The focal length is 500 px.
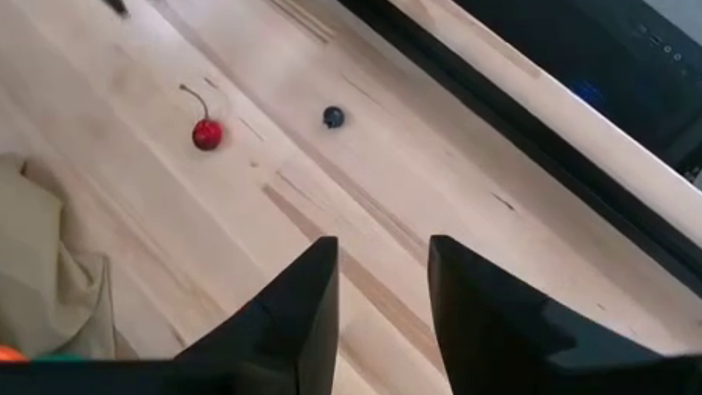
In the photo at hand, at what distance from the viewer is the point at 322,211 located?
351 mm

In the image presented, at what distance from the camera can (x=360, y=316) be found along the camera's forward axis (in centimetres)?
34.5

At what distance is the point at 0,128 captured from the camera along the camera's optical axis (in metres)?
0.450

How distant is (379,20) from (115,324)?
325 mm

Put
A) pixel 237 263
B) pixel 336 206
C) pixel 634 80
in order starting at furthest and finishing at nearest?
pixel 634 80 > pixel 237 263 > pixel 336 206

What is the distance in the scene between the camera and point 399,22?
325mm

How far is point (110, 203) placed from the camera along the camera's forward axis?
1.350ft

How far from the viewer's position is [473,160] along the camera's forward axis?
0.316 metres

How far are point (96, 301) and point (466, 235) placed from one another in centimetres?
30.9

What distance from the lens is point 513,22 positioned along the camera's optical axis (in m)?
0.640

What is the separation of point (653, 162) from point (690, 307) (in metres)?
0.083

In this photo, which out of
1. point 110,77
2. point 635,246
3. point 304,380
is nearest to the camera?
point 304,380

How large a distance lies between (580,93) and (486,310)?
62.6cm

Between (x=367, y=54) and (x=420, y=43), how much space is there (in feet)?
0.123

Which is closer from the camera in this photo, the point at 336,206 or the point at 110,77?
the point at 336,206

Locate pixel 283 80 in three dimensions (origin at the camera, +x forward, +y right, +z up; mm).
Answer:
(357, -50, 86)

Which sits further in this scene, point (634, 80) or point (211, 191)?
point (634, 80)

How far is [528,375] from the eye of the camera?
0.062 metres

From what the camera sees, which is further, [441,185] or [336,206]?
[336,206]

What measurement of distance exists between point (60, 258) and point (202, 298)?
0.133 meters

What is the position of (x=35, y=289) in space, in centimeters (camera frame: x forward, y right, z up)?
(40.0, -25.8, -7.5)

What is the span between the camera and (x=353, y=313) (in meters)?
0.347

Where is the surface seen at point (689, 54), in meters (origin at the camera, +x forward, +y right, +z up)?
(0.581, 0.401, 0.171)
